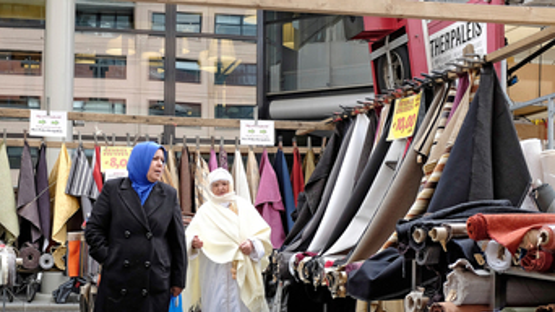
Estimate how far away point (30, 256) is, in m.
6.71
